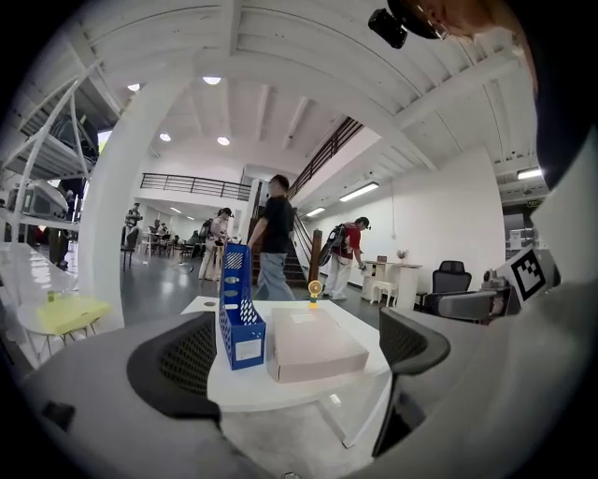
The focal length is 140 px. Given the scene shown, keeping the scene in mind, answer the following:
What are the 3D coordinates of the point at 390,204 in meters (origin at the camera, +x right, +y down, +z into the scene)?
(1.983, -0.787, 2.731)

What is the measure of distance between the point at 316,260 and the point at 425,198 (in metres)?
2.442

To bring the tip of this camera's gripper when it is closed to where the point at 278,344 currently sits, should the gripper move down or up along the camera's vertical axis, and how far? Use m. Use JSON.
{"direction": "down", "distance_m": 0.221}

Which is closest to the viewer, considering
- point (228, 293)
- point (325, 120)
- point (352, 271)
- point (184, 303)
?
point (228, 293)

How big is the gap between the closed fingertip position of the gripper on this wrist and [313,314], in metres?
0.497

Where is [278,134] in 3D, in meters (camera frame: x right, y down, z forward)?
(-1.032, -5.301, 6.025)

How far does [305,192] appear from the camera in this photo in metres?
4.110

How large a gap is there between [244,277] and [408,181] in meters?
3.283

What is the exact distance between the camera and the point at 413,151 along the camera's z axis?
1.520 m

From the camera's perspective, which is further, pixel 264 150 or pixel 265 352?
pixel 264 150

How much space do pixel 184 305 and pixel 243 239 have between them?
58.39 inches

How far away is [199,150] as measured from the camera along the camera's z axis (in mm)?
5412

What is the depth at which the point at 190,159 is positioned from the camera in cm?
530.3

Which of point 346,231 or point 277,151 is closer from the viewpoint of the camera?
point 346,231

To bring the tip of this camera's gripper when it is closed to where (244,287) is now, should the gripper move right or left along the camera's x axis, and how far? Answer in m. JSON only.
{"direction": "left", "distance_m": 0.208}

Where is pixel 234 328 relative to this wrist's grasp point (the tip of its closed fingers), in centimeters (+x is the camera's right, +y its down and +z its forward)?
(-15.2, 14.2, 15.4)

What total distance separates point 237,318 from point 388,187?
356.2 centimetres

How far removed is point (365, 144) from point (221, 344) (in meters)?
2.618

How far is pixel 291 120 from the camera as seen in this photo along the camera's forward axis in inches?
200.33

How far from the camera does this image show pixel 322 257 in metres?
2.658

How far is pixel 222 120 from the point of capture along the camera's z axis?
183.20 inches

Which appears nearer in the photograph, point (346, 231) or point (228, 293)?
point (228, 293)

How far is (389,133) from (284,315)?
222.3 centimetres

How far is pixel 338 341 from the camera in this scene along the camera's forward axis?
1.161 feet

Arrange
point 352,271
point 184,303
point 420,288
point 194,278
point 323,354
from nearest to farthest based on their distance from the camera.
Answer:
1. point 323,354
2. point 184,303
3. point 420,288
4. point 194,278
5. point 352,271

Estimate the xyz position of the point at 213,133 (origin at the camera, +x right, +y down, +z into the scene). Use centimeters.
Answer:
(-429.5, -534.8, 537.4)

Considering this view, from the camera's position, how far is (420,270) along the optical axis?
1963 millimetres
